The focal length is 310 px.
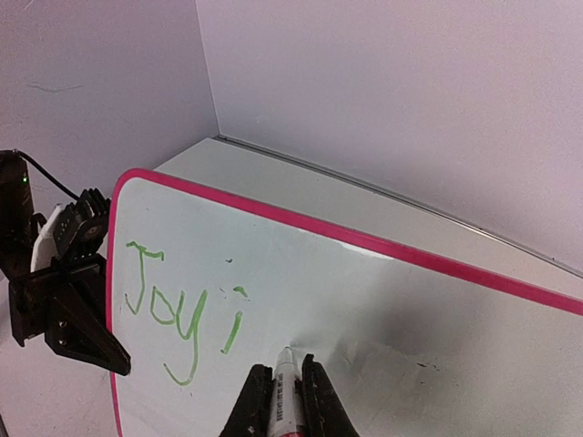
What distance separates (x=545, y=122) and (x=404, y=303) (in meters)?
0.42

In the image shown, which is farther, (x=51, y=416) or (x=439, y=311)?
(x=51, y=416)

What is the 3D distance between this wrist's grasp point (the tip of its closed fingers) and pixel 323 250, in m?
0.06

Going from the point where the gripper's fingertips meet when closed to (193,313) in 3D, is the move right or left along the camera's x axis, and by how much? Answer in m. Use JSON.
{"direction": "left", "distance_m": 0.053}

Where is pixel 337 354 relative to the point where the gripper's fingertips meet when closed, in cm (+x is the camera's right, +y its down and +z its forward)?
(2.3, 1.1, 4.3)

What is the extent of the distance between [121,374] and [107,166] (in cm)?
56.2

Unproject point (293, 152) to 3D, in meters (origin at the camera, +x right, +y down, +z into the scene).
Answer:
(0.022, -0.157, 0.707)

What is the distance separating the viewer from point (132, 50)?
22.06 inches

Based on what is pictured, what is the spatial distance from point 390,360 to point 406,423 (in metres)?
0.04

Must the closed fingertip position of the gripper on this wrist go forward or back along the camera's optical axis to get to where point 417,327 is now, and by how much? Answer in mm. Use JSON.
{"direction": "forward", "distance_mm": 29}

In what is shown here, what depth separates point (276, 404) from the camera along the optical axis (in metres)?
0.07

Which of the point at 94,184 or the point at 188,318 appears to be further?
the point at 94,184

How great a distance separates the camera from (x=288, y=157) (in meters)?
0.71

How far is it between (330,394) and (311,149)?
62.9cm

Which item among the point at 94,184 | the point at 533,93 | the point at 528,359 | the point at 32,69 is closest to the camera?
the point at 528,359

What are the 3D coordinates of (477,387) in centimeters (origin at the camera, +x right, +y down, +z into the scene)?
(9.0, 7.7, 11.3)

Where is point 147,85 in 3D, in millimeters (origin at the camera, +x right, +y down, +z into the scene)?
(-313, -311, 628)

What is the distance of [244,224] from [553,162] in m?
0.47

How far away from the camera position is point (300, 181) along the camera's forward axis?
60.3 centimetres

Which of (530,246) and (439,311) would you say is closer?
(439,311)

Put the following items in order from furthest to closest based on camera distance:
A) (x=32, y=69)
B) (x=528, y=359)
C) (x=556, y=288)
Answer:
1. (x=32, y=69)
2. (x=556, y=288)
3. (x=528, y=359)

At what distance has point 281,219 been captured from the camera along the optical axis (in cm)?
14.0

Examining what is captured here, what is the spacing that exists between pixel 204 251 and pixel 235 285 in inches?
0.94

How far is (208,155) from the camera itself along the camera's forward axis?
0.72m

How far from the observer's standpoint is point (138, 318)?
186 millimetres

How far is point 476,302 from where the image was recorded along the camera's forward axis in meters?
0.11

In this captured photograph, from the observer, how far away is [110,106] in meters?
0.58
